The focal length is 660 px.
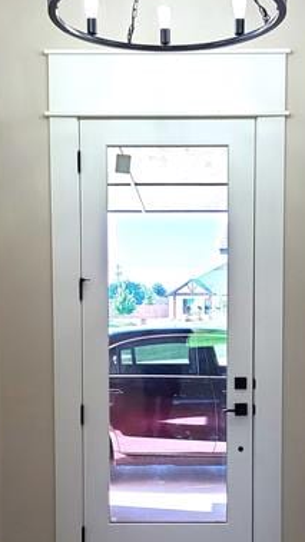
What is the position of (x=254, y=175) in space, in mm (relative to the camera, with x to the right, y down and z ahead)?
(527, -487, 3481)

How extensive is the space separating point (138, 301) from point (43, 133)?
3.26 feet

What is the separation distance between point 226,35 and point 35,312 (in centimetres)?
174

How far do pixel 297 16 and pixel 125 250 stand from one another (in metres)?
1.47

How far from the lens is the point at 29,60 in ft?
11.6

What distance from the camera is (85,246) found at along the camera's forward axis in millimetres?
3485

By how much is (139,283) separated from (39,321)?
0.57m

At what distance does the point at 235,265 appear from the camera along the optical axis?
346 cm

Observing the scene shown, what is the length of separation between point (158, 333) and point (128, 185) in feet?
2.61

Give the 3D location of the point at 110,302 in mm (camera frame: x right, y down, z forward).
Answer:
(-220, 172, 3480)

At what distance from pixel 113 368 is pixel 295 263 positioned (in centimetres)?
110

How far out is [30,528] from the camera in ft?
11.1

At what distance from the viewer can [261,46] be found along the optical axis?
11.4 feet

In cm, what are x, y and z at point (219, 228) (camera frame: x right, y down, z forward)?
(35, -22, 349)

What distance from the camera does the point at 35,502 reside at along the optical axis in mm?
3396

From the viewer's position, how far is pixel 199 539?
3.37m

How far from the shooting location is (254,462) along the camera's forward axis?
3.38 metres

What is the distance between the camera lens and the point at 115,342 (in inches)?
136
